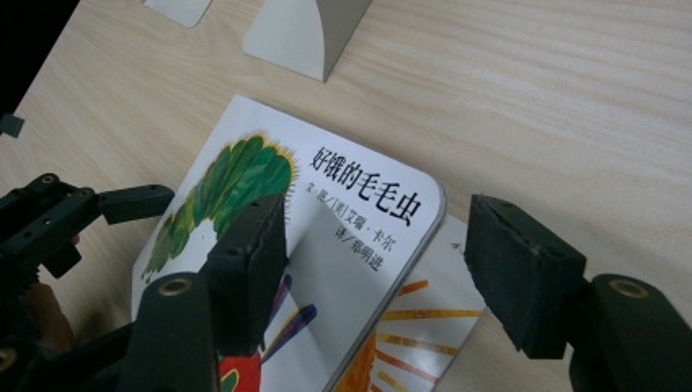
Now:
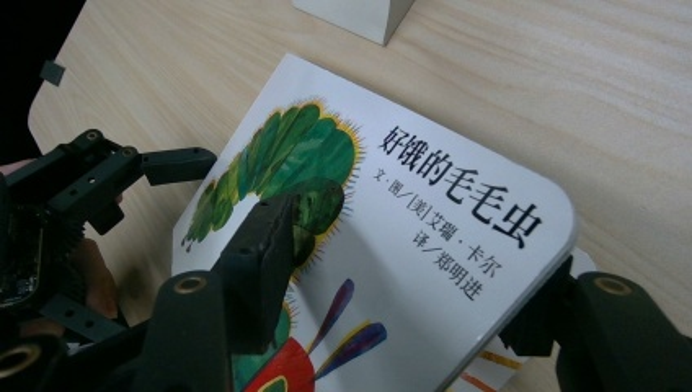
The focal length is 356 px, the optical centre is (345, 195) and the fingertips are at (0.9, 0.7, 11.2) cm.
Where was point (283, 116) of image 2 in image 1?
[232, 149]
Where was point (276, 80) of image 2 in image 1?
[227, 118]
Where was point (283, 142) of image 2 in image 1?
[232, 171]
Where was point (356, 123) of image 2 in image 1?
[292, 148]
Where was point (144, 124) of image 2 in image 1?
[105, 167]
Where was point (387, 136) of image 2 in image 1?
[316, 155]
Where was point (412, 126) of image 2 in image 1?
[334, 145]
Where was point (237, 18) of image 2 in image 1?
[193, 65]
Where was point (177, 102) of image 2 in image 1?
[137, 144]
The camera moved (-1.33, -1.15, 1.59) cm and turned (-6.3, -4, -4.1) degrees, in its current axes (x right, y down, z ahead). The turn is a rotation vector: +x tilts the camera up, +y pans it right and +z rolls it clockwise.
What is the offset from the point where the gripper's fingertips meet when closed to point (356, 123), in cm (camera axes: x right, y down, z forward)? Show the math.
Match in image 1: (292, 148)
Lens distortion: small
Corrected for the turn = (292, 148) rotated by (6.3, 4, 4.1) degrees = (321, 105)
Parallax in x = 321 - 356 = -35 px
Pixels from centre = 321 - 345 = -24 px
Depth = (focal length · move right - pixels from centre · move ahead) / parallax = (356 · (-1.33) - (-24) · 1.59) / (-35) = (-473.48 - (-38.16)) / (-35) = -435.32 / (-35) = 12.4 cm
Right of the camera = (x - centre x) · depth / focal length = (356 - 345) · 12.4 / 356 = 0.4 cm
Down from the camera = (y - centre y) · depth / focal length = (123 - 195) · 12.4 / 356 = -2.5 cm
Offset = (right, down, depth) - fingertips = (0.4, -2.5, 12.4) - (0.9, 0.7, 11.2) = (-0.5, -3.2, 1.2) cm
Between the fingers? no
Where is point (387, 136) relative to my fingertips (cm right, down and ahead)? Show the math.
Match in image 1: (316, 155)
Lens distortion: small
Corrected for the turn = (316, 155) rotated by (6.3, 4, 4.1) degrees = (345, 114)
Parallax in x = 345 - 387 = -42 px
Pixels from centre = 345 - 345 = 0 px
Depth = (focal length · move right - pixels from centre · move ahead) / parallax = (356 · (-1.33) - 0 · 1.59) / (-42) = (-473.48 - 0) / (-42) = -473.48 / (-42) = 11.3 cm
Right of the camera = (x - centre x) · depth / focal length = (387 - 345) · 11.3 / 356 = 1.3 cm
Down from the camera = (y - centre y) · depth / focal length = (136 - 195) · 11.3 / 356 = -1.9 cm
Offset = (right, down, depth) - fingertips = (1.3, -1.9, 11.3) - (0.9, 0.7, 11.2) = (0.4, -2.6, 0.1) cm
Between the fingers? no
